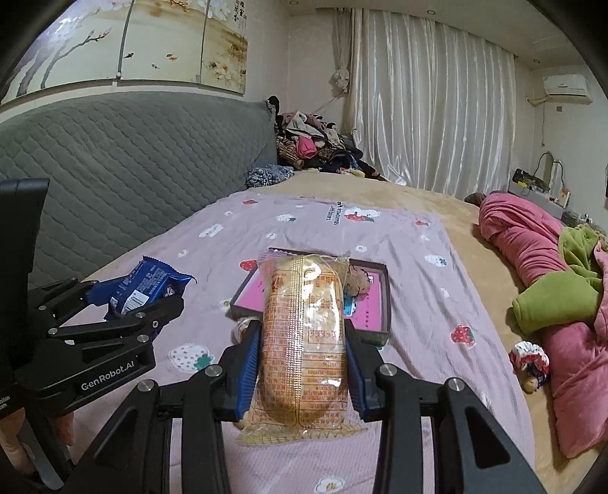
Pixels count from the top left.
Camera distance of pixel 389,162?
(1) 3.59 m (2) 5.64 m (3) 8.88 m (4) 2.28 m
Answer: 4
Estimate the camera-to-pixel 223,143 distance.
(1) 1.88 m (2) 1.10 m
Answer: 2
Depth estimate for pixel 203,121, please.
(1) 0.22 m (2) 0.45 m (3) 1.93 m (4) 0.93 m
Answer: 4
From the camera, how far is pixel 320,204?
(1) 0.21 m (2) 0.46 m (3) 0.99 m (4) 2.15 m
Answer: 3
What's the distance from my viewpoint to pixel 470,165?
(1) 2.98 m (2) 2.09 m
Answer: 2
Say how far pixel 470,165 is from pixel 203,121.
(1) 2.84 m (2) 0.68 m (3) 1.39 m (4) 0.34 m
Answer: 1
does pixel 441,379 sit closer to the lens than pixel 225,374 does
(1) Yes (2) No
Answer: 2
